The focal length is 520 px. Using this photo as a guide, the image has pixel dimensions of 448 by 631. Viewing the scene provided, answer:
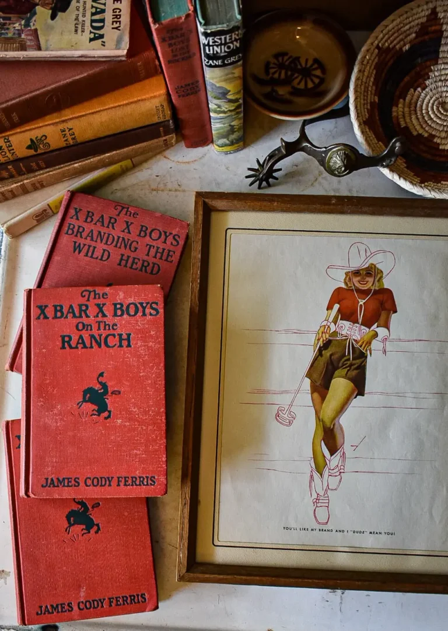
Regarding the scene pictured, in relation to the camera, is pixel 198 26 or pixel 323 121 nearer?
pixel 198 26

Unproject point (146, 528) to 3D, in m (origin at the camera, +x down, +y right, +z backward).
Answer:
(0.28, -0.10, -0.69)

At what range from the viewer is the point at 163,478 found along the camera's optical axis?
633 mm

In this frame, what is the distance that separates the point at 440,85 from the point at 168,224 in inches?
17.3

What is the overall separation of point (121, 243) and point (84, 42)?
0.83ft

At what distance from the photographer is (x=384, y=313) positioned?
0.71 meters

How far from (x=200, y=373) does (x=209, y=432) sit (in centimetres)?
8

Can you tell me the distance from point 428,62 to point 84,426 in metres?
0.69

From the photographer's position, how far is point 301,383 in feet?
2.31

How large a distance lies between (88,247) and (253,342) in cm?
26

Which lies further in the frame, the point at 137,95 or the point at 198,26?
the point at 137,95

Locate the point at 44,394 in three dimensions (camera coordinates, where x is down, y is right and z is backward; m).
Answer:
(0.10, -0.22, -0.65)

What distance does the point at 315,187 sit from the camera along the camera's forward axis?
2.55ft

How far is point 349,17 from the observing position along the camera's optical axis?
778 millimetres

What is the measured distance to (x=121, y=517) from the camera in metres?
0.68

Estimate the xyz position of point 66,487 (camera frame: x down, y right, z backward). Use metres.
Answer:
(0.21, -0.19, -0.64)

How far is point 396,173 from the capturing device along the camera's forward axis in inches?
27.4

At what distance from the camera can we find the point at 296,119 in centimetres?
72

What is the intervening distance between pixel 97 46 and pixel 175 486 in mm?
580

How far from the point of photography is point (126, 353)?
655mm
